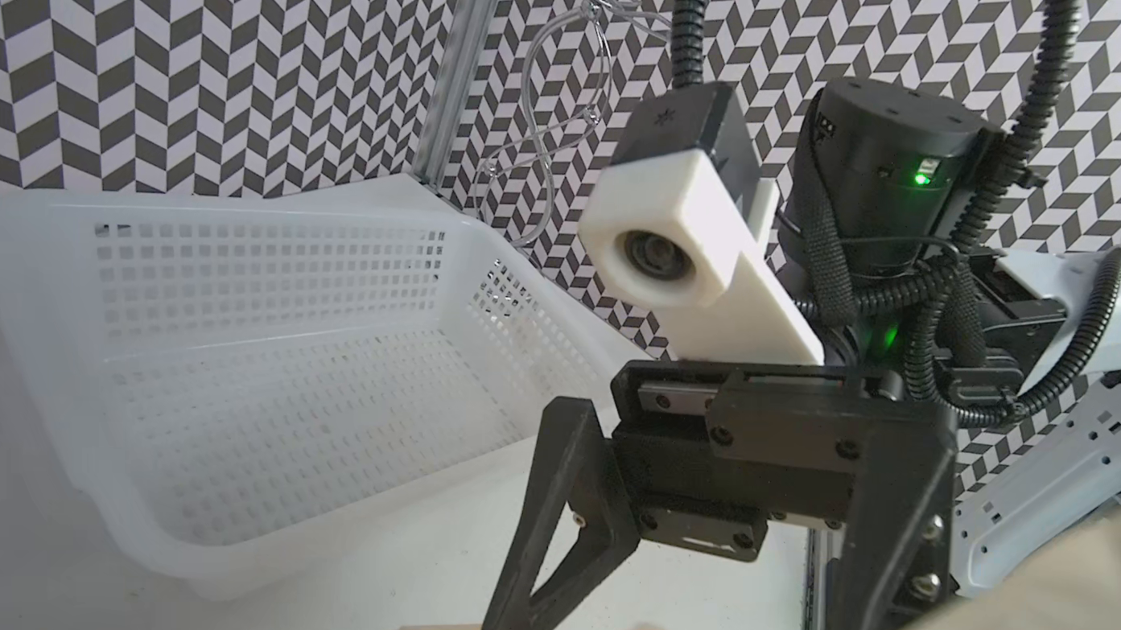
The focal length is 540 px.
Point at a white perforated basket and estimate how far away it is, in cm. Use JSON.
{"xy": [285, 360], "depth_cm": 45.4}
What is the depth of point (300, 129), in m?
0.58
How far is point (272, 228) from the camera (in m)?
0.42
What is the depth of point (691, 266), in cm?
13.7
